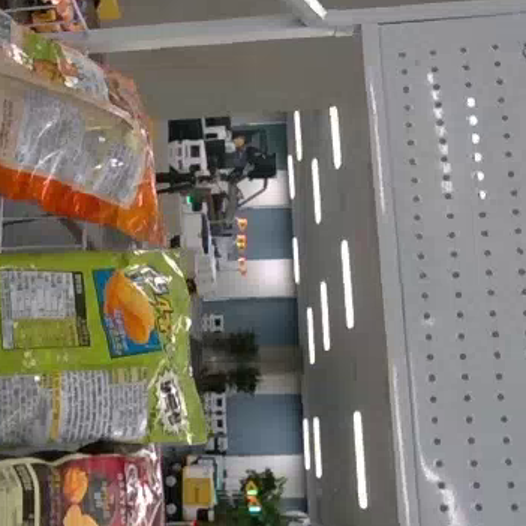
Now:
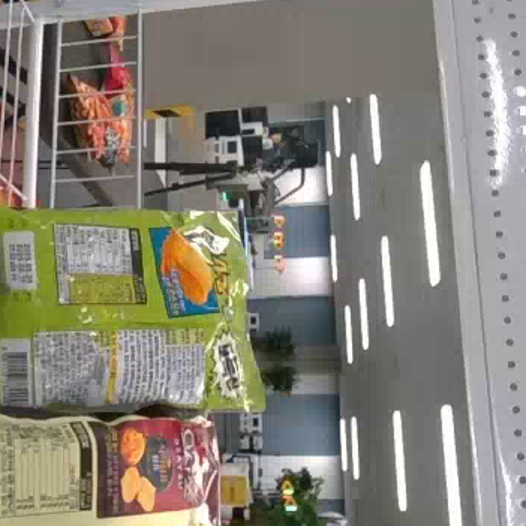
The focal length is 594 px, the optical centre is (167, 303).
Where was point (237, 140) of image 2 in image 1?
[200, 144]
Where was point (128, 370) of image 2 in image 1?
[71, 411]
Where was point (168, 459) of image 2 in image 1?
[111, 495]
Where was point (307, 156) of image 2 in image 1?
[265, 166]
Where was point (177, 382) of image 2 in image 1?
[120, 420]
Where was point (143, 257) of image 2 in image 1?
[86, 299]
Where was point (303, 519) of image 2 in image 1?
[266, 519]
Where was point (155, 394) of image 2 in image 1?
[98, 432]
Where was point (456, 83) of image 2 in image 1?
[384, 130]
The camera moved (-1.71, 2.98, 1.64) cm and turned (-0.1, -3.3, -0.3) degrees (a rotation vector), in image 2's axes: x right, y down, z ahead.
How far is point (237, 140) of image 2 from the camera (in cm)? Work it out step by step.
In image 1: (200, 144)
Lens distortion: small
Corrected for the turn = (200, 144) rotated by (0.1, 3.3, 0.3) degrees = (235, 142)
Shift in x = 235 - 237 = -2 px, too small to triangulate
Estimated depth ≈ 691.1 cm
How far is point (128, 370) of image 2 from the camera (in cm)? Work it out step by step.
In image 1: (71, 411)
Lens distortion: small
Corrected for the turn = (71, 411) rotated by (0.1, 3.3, 0.3) degrees = (105, 409)
Shift in y = 409 - 370 = 39 px
Pixels from centre = 409 - 303 = 106 px
Depth = (focal length * move down - pixels from centre * move ahead) / shift = (594 * 2.98 - 106 * 1.64) / 39 = (1770.12 - 173.84) / 39 = 1596.28 / 39 = 40.9 cm
